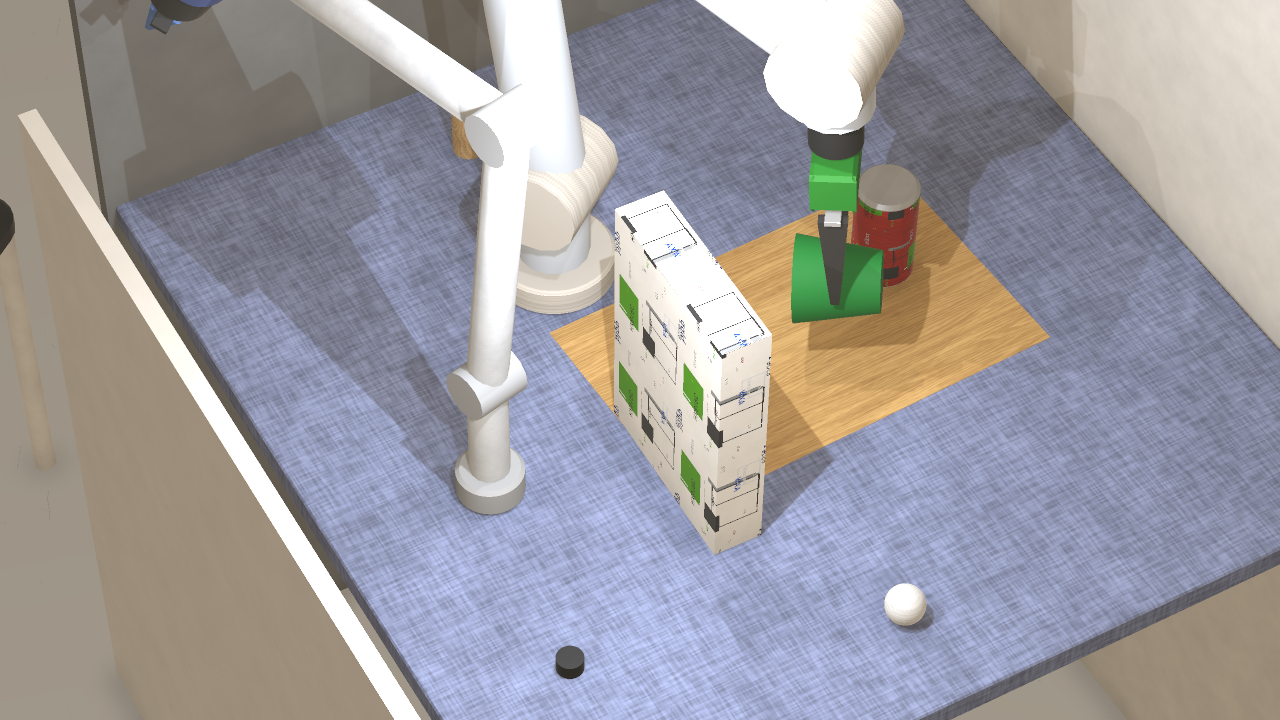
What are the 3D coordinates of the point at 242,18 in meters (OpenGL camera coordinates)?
(-0.407, 0.349, -3.547)

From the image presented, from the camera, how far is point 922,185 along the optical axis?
12.048 ft

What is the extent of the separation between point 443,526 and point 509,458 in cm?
9.3

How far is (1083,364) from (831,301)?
307 mm

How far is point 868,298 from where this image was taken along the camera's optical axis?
337.8 centimetres

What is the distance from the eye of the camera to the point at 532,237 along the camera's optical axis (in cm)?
347.8

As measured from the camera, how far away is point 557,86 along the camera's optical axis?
132.21 inches

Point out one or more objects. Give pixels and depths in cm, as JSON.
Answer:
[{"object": "cap", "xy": [570, 662], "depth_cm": 323.9}, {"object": "cup", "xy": [853, 288], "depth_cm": 337.3}]

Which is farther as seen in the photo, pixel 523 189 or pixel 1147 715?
pixel 1147 715

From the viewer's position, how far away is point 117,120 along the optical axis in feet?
11.67

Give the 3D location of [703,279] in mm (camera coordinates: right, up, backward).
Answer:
(58, 74, -3182)

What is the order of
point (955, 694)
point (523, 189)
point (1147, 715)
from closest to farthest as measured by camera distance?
point (523, 189)
point (955, 694)
point (1147, 715)

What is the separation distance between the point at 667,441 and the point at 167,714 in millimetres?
950

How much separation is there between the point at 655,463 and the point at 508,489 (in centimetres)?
15.3

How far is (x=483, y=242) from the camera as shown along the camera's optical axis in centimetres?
308.0

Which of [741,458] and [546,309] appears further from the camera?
[546,309]

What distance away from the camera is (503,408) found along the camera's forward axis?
3284mm

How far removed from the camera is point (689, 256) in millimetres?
3200
